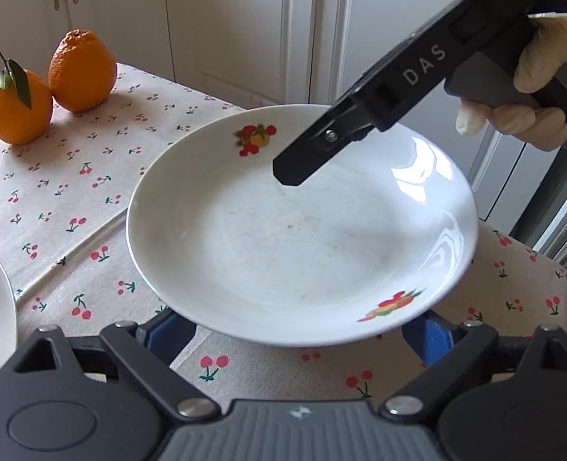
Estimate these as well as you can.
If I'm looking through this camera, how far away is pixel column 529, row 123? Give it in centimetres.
Roughly 15 cm.
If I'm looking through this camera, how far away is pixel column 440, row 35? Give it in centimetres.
Roughly 11 cm.
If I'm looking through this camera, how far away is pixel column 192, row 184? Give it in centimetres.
Roughly 20 cm.
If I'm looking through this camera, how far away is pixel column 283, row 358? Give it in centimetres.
Roughly 17 cm.
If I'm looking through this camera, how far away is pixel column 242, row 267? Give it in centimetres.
Roughly 17 cm.
